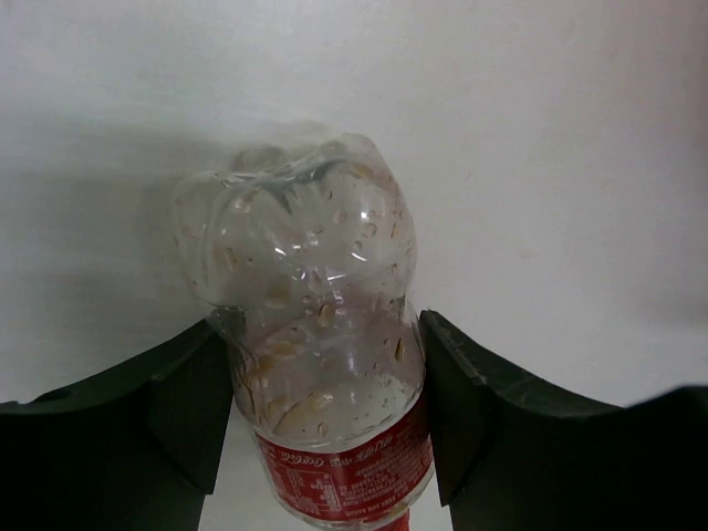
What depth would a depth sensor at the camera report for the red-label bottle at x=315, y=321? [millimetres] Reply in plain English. The z-distance from the camera to the red-label bottle at x=315, y=321 is 109 millimeters.
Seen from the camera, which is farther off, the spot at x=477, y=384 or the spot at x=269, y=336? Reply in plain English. Of the two, the spot at x=477, y=384 and the spot at x=269, y=336, the farther is the spot at x=269, y=336.
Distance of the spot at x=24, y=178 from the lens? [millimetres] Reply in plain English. The spot at x=24, y=178 sits 114 millimeters from the camera.
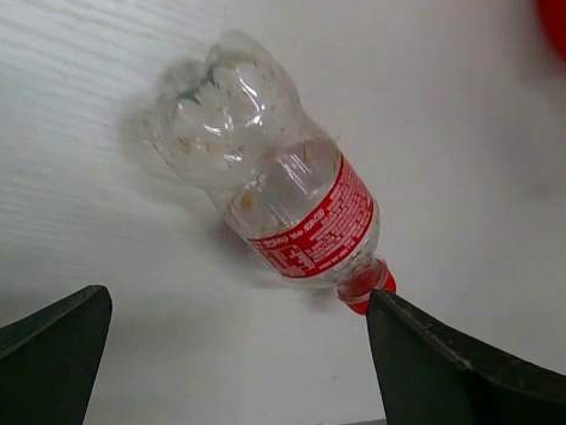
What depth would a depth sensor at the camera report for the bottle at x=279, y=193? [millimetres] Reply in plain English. The z-distance from the camera to the bottle at x=279, y=193 is 193 millimeters.
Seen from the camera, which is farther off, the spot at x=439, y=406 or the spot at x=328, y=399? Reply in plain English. Of the two, the spot at x=439, y=406 and the spot at x=328, y=399, the farther is the spot at x=328, y=399.
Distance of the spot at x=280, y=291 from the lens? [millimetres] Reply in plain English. The spot at x=280, y=291 sits 266 millimeters from the camera.
